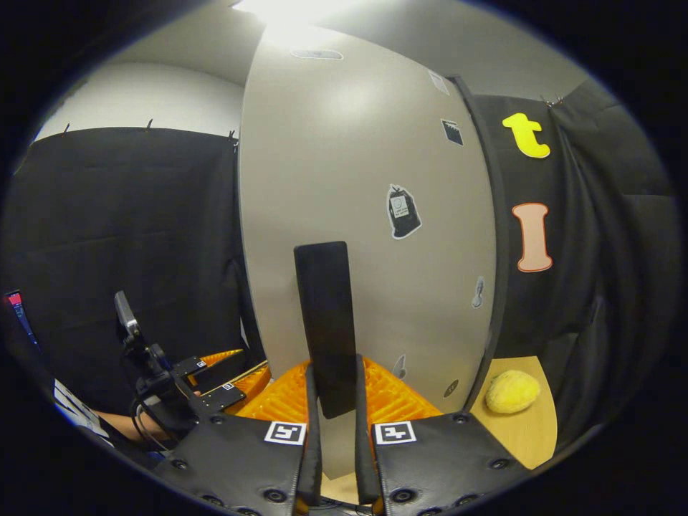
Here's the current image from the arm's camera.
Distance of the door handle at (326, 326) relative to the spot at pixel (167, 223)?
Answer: roughly 139.6 centimetres
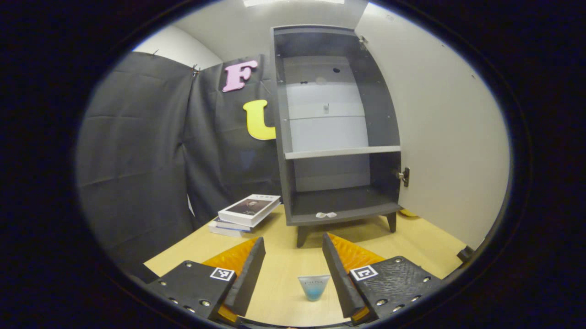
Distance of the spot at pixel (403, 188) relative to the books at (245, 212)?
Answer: roughly 46.6 centimetres
